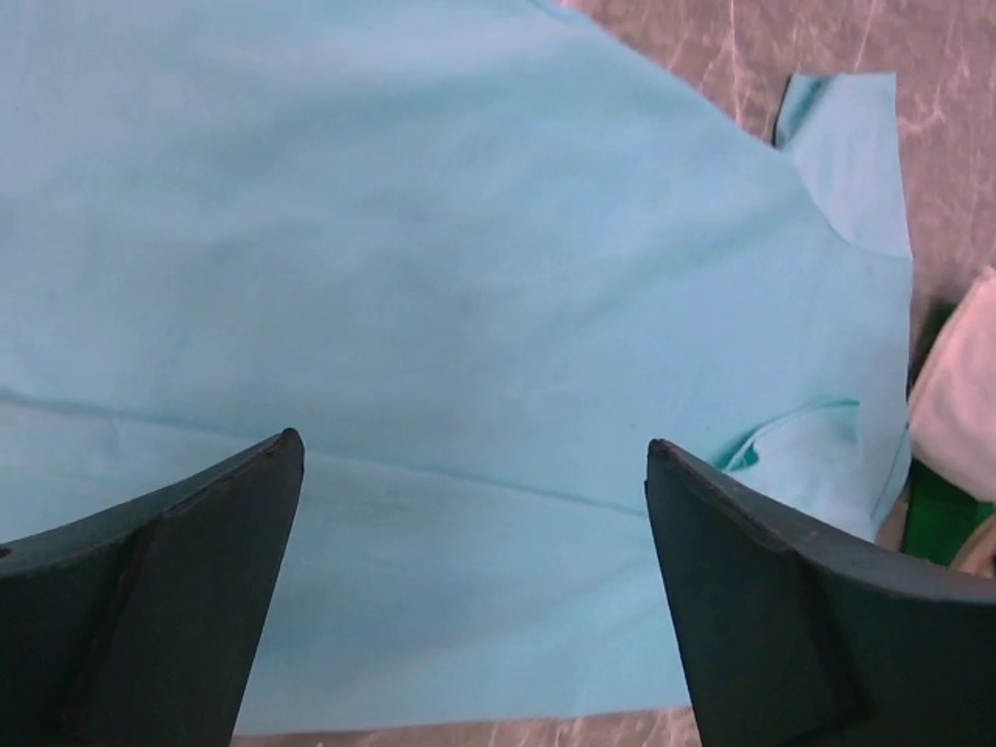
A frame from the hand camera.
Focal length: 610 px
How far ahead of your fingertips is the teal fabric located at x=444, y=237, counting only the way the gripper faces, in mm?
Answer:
132 mm
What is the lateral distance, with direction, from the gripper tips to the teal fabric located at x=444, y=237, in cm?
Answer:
1.8 cm left
